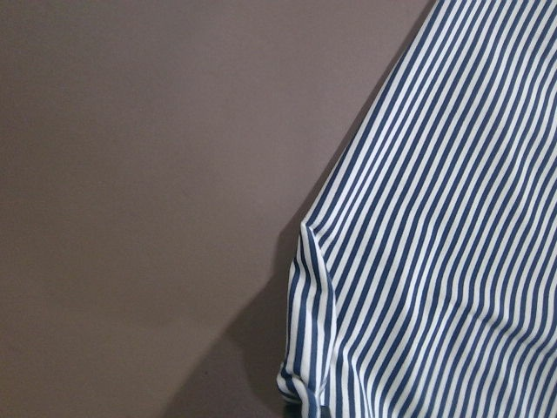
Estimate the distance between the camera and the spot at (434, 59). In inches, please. The picture puts the spot at (434, 59) at a depth of 9.4 in.
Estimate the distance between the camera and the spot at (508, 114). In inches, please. The picture puts the spot at (508, 114) at a depth of 9.5 in.
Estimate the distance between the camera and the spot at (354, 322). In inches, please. The picture puts the spot at (354, 322) at a depth of 8.3 in.
